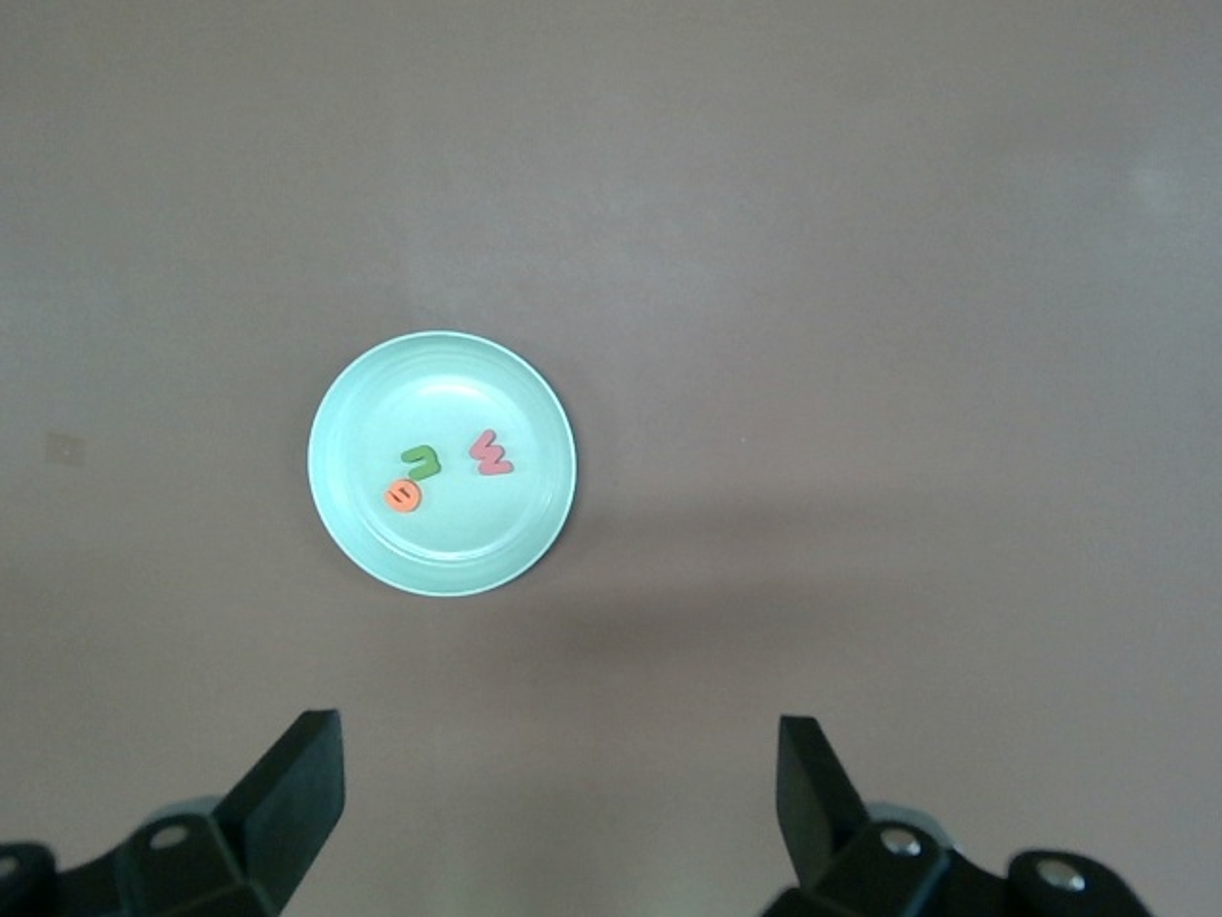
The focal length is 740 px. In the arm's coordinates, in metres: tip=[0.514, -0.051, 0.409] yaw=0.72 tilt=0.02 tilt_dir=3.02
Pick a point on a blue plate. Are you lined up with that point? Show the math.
Blue plate: at (443, 453)
Where the gripper would land: (602, 483)
Gap right in the picture: about -0.121 m
Gap up in the picture: about 0.025 m
Picture right, in the arm's axes = (cos(yaw), sin(yaw)) = (cos(0.72), sin(0.72)) = (0.752, 0.659)
Picture up, in the arm's axes = (-sin(yaw), cos(yaw)) = (-0.659, 0.752)
Move = gap right * picture right + gap up * picture up = -0.121 * (0.752, 0.659) + 0.025 * (-0.659, 0.752) = (-0.107, -0.061) m
Goal = tip + move = (0.514, -0.051) + (-0.107, -0.061) = (0.407, -0.112) m
Length of the move = sqrt((-0.107)^2 + (-0.061)^2) = 0.123 m
Lined up (within 0.02 m)? 0.123 >= 0.02, so no
